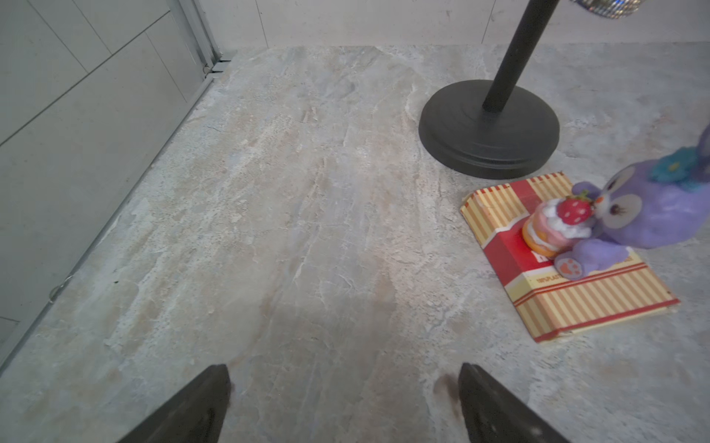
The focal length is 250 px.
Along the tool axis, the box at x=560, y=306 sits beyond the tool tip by 3 cm.
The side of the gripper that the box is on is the right.
